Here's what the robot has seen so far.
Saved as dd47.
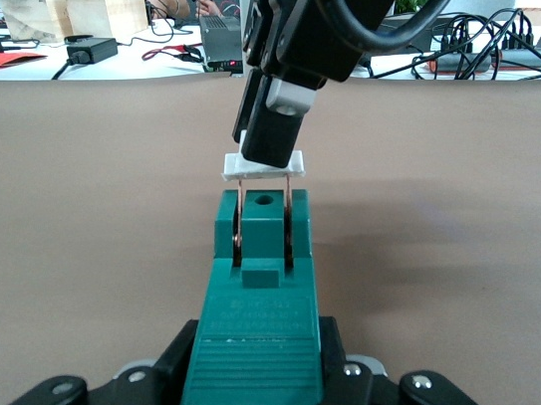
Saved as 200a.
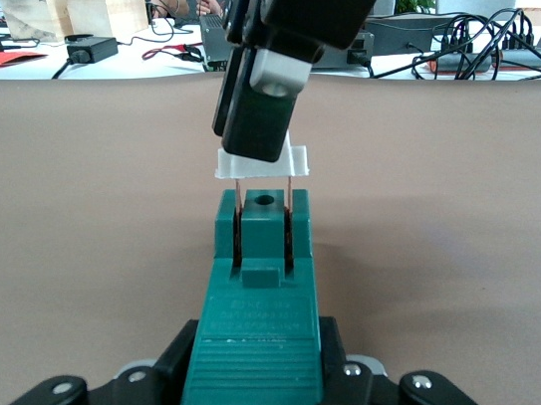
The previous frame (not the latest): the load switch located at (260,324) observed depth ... 13.7 centimetres
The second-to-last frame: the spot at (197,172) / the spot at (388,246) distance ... 15.9 centimetres
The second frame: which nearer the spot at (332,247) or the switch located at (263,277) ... the switch located at (263,277)
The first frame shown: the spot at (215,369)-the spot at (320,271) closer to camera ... the spot at (215,369)
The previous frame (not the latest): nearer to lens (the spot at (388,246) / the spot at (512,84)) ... the spot at (388,246)
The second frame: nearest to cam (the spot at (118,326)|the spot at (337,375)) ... the spot at (337,375)
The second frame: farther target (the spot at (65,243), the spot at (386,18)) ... the spot at (386,18)
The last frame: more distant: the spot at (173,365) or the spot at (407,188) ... the spot at (407,188)
